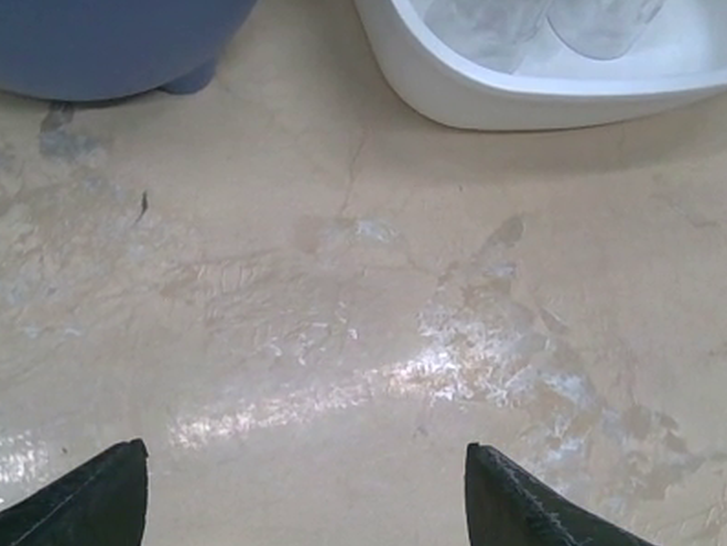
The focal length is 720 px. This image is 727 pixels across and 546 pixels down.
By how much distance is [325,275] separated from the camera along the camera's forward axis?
0.364 meters

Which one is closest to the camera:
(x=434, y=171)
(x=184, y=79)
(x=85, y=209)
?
(x=85, y=209)

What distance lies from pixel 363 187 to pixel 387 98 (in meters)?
0.058

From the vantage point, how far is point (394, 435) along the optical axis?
0.345m

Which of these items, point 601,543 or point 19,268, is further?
point 19,268

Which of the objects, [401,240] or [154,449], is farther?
[401,240]

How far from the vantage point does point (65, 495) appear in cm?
10.6

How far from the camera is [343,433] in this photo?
13.36 inches

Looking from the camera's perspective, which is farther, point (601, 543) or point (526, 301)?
point (526, 301)

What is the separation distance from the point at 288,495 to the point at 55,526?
0.780 ft

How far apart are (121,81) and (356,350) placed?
16.7cm

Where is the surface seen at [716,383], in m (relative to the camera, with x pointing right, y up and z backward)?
(0.200, -0.063, -0.403)

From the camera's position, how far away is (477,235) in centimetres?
39.5

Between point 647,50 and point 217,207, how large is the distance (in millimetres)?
293

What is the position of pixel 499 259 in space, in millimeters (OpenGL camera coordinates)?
(73, 7, -394)

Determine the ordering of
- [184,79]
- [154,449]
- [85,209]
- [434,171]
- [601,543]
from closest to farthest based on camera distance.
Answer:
[601,543], [154,449], [85,209], [184,79], [434,171]

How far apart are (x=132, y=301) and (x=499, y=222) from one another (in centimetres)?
20.0

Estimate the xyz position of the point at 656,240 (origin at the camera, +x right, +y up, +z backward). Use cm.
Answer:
(17.1, 1.8, -42.4)

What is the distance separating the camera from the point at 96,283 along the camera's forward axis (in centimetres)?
33.4

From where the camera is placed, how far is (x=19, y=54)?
0.293 metres

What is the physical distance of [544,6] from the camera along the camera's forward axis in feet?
1.275

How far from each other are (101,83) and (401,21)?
137 mm

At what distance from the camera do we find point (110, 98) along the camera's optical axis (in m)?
0.342
